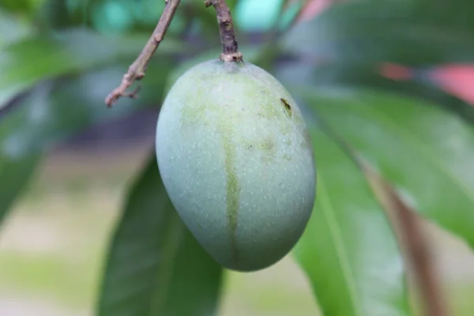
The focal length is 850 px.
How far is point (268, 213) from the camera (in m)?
0.394
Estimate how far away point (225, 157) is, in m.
0.385
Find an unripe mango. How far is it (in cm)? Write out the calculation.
Pixel: (236, 163)
Edge pixels: (209, 62), (265, 267)
Size in pixels = sqrt((265 - 209)^2 + (267 - 62)^2) = 213 px
Real size: about 9.9 cm
Distance from the camera = focal length * real size / size in pixels = 850 * 9.9 / 213 = 39.5 cm
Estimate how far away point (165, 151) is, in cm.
40.8
